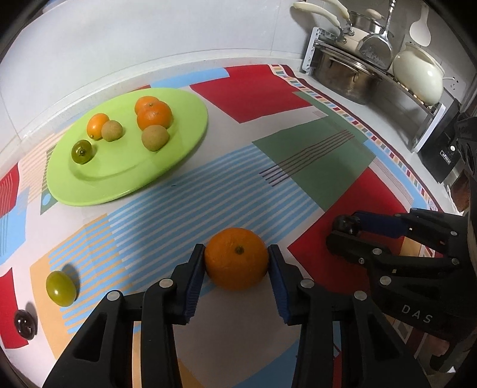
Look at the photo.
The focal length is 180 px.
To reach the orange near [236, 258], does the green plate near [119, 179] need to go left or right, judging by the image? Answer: right
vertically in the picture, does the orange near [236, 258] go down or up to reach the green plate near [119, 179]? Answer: up
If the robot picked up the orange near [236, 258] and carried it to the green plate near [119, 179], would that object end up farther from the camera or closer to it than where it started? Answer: farther
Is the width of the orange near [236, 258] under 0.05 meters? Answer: yes
